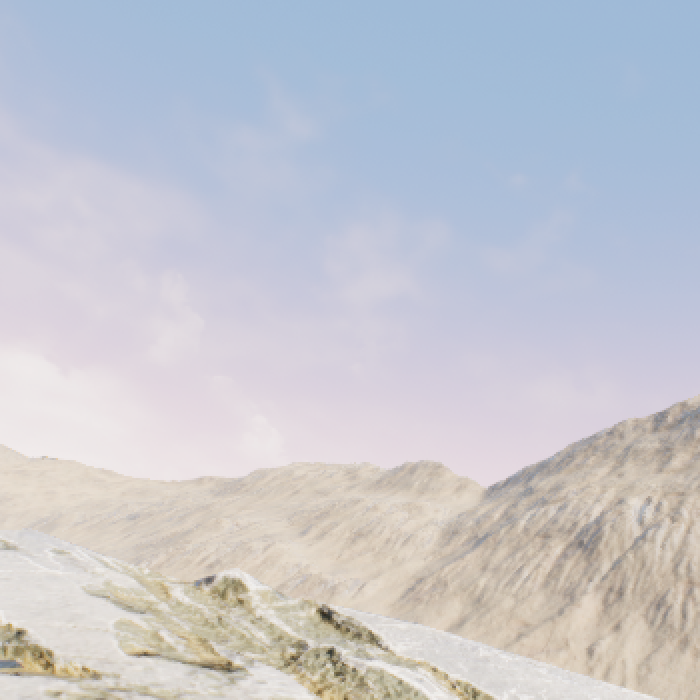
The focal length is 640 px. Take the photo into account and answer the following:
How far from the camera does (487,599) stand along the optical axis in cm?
5400

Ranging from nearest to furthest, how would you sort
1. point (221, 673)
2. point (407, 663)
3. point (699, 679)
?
point (221, 673) < point (407, 663) < point (699, 679)

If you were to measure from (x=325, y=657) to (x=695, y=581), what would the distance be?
4396 cm

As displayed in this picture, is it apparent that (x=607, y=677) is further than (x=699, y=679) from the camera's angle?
Yes

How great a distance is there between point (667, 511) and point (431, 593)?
24111 millimetres

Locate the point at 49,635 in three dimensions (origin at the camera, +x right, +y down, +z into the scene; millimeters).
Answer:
(-5126, 5027, 11163)

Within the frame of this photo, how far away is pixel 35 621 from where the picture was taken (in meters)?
11.6

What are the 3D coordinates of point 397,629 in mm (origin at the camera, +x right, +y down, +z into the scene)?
(1054, 6285, 13391)

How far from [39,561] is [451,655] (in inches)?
360

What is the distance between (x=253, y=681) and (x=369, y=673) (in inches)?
89.8

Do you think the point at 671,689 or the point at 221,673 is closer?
the point at 221,673

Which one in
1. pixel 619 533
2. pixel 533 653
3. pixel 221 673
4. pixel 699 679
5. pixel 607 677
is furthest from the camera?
pixel 619 533

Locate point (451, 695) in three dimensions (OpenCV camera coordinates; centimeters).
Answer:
(190, 657, 1103)

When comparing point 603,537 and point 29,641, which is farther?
point 603,537

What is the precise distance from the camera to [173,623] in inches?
507

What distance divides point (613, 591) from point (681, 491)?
1790 cm

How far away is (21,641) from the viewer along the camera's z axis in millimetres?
10967

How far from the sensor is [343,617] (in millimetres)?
13719

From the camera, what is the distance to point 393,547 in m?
76.7

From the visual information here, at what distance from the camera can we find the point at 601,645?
41.0 m

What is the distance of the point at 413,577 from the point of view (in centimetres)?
6622

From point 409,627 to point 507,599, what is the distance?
43.9 metres

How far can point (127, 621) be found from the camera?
39.8 ft
